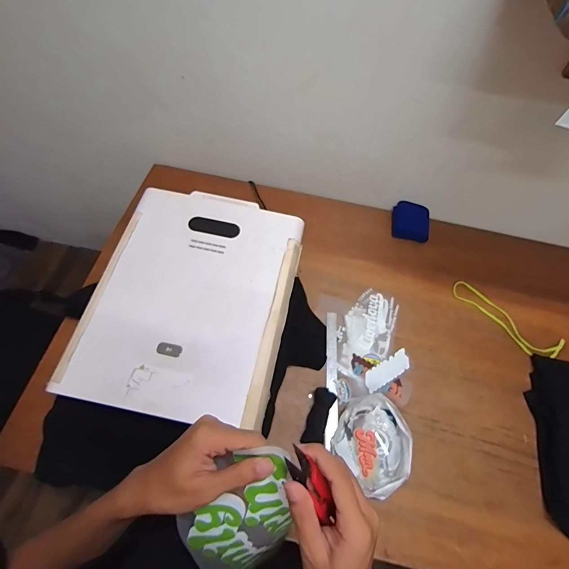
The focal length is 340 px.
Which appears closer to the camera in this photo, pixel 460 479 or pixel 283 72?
pixel 460 479

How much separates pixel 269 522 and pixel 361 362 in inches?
22.97

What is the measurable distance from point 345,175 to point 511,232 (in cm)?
60.1

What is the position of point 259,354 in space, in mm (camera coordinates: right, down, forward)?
(-50, 140, 674)

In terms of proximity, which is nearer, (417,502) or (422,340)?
(417,502)

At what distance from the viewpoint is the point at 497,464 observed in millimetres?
771

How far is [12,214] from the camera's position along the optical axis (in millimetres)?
1631

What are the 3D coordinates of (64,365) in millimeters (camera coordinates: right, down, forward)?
(-418, 153, 640)

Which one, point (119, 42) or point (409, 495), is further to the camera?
point (119, 42)

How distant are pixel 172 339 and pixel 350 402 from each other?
436mm

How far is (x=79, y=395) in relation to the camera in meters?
0.613

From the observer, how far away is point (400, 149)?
3.164 feet

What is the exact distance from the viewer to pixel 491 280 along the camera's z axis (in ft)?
3.289

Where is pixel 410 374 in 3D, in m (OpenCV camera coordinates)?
(0.318, 0.228, 0.854)

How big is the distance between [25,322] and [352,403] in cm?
103.9

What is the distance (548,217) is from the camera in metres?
1.075

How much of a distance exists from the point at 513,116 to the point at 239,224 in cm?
73.9

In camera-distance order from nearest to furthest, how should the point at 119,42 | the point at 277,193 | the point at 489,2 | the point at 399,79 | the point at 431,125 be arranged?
the point at 489,2 < the point at 399,79 < the point at 431,125 < the point at 277,193 < the point at 119,42

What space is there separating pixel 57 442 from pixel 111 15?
1239 mm

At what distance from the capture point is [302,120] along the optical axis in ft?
3.127

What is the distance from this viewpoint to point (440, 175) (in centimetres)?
102.0

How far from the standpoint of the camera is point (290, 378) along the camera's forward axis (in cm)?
82.3

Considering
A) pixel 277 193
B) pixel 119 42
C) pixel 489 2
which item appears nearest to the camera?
pixel 489 2
